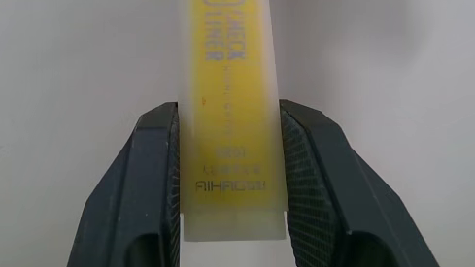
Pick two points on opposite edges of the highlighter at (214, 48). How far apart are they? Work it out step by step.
Physical size ≈ 2.2 cm
Edges: (182, 49), (273, 48)
Size in pixels = √((273 − 182)² + (49 − 48)²) = 91 px
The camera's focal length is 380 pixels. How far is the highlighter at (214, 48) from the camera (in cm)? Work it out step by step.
Distance = focal length × physical size / size in pixels = 380 × 2.2 / 91 = 9.2 cm
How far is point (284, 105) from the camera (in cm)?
8.7
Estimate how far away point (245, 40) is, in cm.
9.2
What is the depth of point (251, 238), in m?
0.081
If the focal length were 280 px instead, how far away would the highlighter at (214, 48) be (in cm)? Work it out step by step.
Distance = focal length × physical size / size in pixels = 280 × 2.2 / 91 = 6.8 cm
